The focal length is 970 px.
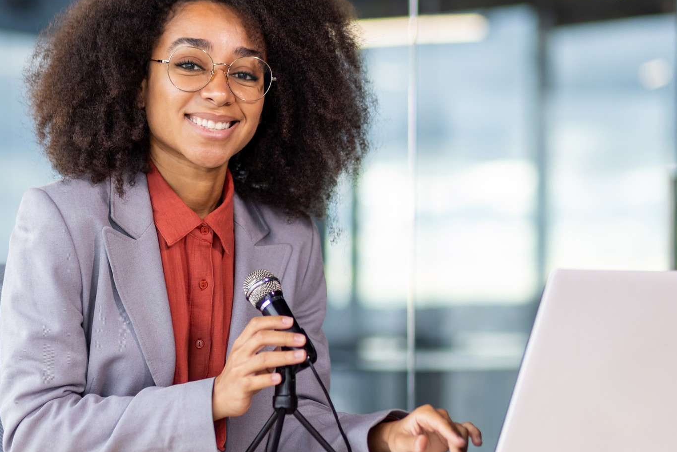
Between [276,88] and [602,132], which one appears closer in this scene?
[276,88]

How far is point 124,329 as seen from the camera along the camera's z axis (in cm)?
161

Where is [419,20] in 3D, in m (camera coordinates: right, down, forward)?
(0.35, -0.88, 4.17)

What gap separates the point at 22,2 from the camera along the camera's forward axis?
3788 millimetres

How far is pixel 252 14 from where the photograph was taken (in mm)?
1936

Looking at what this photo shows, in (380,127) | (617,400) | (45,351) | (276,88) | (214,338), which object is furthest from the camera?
(380,127)

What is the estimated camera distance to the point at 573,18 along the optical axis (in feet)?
13.6

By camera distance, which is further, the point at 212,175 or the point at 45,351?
the point at 212,175

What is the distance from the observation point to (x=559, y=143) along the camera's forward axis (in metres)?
4.18

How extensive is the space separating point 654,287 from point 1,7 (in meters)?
3.27

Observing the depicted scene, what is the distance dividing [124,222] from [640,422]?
0.93 meters

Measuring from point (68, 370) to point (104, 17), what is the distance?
77 cm

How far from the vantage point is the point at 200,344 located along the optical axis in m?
1.76

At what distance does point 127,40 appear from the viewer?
1.89m

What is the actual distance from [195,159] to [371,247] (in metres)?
2.38

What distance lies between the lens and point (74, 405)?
1430mm

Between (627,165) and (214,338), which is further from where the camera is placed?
(627,165)

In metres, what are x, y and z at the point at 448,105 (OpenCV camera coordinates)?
(0.47, -0.52, 4.18)

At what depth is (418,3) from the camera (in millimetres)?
4180

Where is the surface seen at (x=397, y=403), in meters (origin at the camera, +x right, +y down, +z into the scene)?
(0.26, 0.77, 4.22)

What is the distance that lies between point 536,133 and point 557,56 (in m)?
0.34

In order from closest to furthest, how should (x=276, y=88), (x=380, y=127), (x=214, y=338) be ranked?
(x=214, y=338), (x=276, y=88), (x=380, y=127)

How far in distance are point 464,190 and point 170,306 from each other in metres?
2.62
